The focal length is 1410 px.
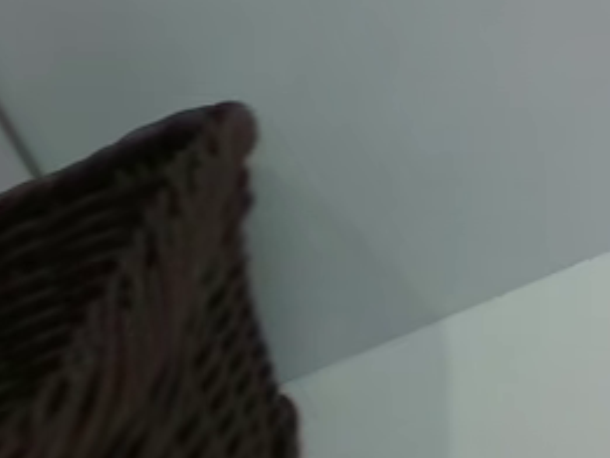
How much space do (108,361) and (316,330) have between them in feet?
0.65

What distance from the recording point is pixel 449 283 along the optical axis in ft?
1.41

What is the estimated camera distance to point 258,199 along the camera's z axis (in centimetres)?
42.1

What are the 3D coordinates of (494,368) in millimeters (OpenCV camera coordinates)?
(54, 39, 401)

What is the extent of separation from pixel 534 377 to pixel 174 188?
125 millimetres

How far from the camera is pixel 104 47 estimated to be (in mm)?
399

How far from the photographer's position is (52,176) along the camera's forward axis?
40.0cm

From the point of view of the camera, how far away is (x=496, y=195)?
0.41 m

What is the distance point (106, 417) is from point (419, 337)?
206mm

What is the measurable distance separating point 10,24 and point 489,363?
0.544 ft

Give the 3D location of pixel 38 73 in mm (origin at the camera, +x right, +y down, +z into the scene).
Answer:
(-76, -44, 405)

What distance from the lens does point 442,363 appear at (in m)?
0.42

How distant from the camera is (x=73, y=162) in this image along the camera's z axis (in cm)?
41.8

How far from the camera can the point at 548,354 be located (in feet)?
1.29

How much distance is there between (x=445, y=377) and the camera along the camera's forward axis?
1.343 feet

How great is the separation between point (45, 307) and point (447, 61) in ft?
0.45

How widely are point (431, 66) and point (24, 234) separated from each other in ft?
0.41

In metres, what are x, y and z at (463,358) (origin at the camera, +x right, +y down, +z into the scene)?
(0.046, 0.038, 0.413)
